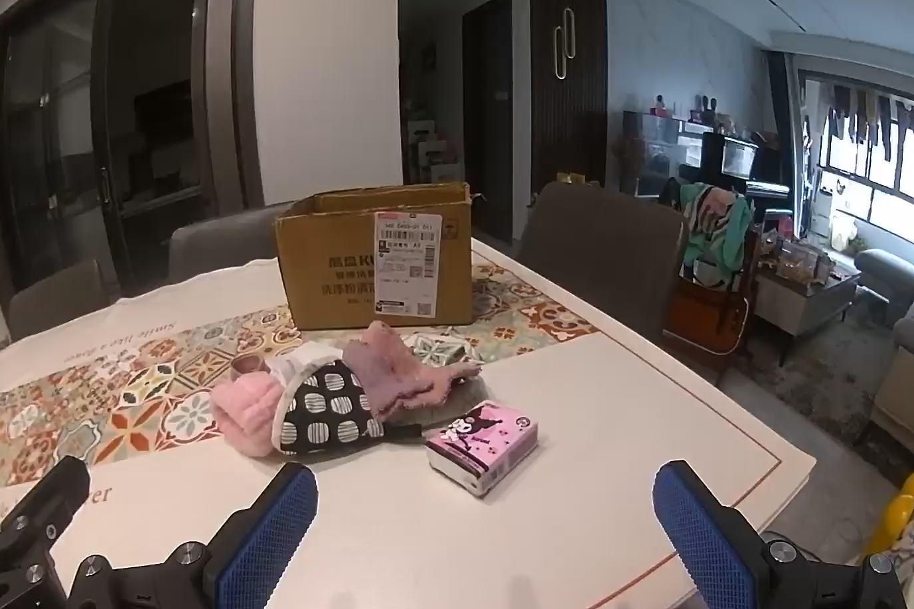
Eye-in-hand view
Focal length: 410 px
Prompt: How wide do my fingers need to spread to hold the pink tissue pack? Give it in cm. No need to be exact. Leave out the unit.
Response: 7

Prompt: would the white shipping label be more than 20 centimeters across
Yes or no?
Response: no

